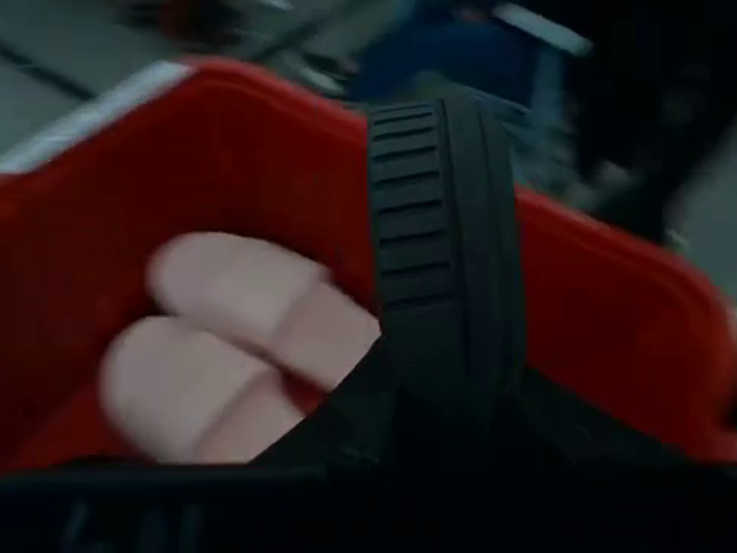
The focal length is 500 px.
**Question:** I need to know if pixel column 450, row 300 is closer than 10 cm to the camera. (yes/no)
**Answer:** yes

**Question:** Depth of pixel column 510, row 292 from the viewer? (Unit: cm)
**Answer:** About 8.3 cm from the camera.

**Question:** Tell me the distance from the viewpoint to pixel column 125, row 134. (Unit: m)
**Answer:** Close to 0.340 m.

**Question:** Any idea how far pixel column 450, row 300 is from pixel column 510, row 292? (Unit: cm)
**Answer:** Best guess: 1.1 cm.

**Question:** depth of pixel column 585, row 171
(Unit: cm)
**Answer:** Estimated at 168.2 cm.

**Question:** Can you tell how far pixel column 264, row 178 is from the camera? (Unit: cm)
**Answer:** Close to 44.0 cm.

